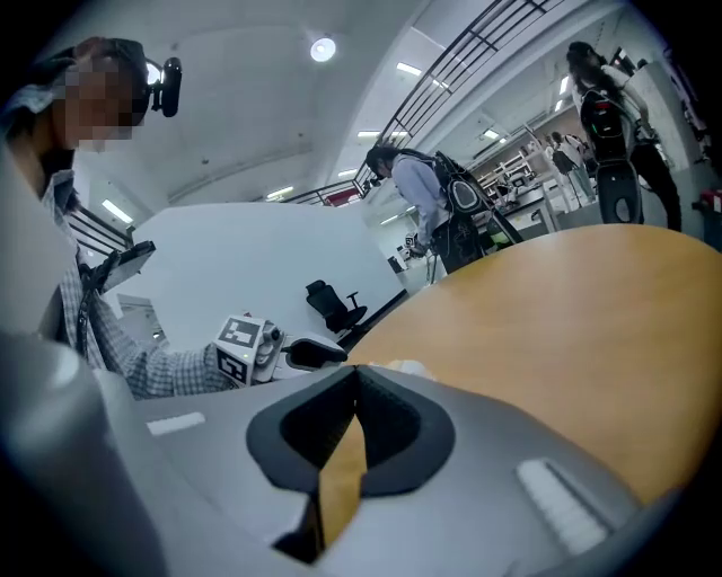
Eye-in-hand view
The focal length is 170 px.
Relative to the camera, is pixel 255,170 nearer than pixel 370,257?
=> nope
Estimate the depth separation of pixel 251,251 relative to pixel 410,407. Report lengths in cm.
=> Looks like 199 cm.
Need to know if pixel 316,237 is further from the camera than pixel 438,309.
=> yep
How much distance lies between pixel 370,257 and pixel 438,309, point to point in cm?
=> I'd say 244 cm.
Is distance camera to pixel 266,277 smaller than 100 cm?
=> nope
